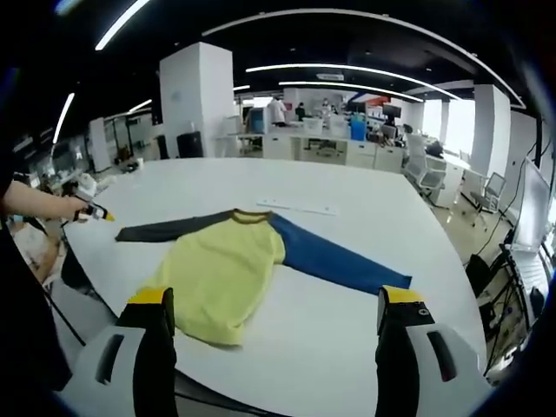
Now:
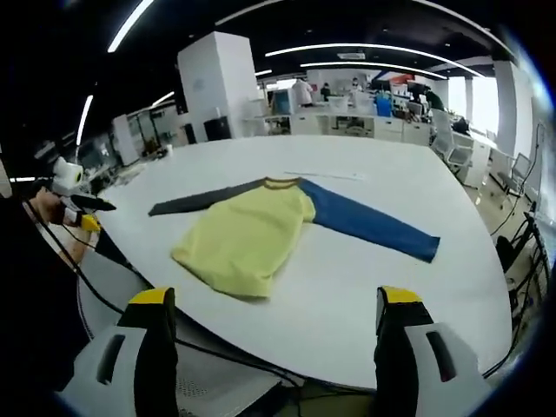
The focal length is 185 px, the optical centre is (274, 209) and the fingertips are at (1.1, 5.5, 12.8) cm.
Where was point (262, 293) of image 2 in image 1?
[234, 341]
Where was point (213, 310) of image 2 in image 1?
[186, 353]
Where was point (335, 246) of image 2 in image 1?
[306, 290]
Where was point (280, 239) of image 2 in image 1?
[250, 282]
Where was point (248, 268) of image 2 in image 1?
[218, 315]
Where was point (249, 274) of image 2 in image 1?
[220, 321]
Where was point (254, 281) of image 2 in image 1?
[225, 328]
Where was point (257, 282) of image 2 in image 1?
[228, 331]
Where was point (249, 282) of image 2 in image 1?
[221, 330]
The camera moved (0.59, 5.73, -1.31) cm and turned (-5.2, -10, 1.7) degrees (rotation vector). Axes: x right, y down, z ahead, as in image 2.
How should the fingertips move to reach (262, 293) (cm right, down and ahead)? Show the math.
In image 1: (234, 341)
Lens distortion: too large to triangulate
Depth by eye ≈ 28.6 cm
Right of the camera ≈ -1.9 cm
Down from the camera ≈ 14.1 cm
Offset = (right, down, depth) − fingertips = (-1.9, 14.1, 28.6) − (1.1, 5.5, 12.8) = (-3.0, 8.6, 15.8) cm
Is that point where the fingertips would close? no
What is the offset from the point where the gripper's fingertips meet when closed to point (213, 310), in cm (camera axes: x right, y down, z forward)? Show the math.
In image 1: (186, 353)
Lens distortion: too large to triangulate
Depth by eye ≈ 27.6 cm
Right of the camera ≈ -10.7 cm
Down from the camera ≈ 17.7 cm
Offset = (right, down, depth) − fingertips = (-10.7, 17.7, 27.6) − (1.1, 5.5, 12.8) = (-11.8, 12.2, 14.8) cm
Is that point where the fingertips would close? no
